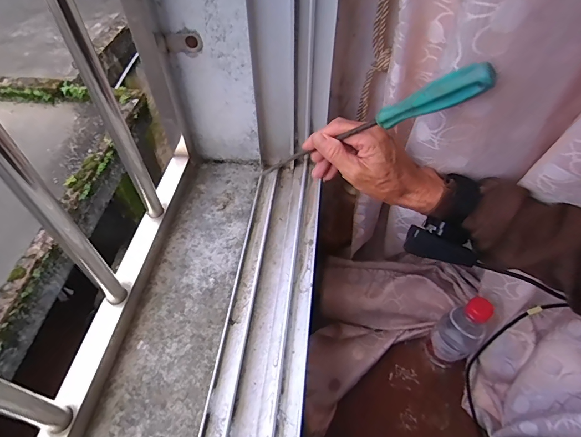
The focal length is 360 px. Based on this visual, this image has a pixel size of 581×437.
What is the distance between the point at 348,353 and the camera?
60.9cm

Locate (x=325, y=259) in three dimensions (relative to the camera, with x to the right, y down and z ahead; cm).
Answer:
(6.9, 8.1, 72.1)

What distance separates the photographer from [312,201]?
45.1 cm

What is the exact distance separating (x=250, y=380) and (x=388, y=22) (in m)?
0.399

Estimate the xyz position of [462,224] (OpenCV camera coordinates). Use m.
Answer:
(0.183, 0.006, 0.384)

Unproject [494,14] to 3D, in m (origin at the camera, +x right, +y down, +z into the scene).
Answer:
(0.135, -0.136, 0.234)

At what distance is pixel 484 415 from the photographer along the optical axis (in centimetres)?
55.9

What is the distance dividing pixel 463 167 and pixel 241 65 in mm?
278

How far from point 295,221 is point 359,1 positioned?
0.265m

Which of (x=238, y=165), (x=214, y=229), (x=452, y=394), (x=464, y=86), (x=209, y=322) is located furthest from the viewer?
(x=452, y=394)

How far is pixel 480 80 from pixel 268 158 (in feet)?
0.986

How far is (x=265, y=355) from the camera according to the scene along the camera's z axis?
0.341 metres

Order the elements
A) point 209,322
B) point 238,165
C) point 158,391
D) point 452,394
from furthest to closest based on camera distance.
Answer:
point 452,394 > point 238,165 > point 209,322 > point 158,391

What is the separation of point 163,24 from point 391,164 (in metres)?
0.291

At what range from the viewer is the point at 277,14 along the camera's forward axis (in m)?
0.338

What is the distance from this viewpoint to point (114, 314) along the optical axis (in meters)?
0.364

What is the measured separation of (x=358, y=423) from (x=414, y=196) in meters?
0.397

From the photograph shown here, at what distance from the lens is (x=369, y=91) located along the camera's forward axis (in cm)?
45.7

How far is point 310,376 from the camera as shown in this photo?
59.3cm

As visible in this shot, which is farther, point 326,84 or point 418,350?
point 418,350

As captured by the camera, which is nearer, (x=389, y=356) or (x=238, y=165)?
(x=238, y=165)

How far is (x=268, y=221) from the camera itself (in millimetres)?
439

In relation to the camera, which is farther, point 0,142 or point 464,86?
point 464,86
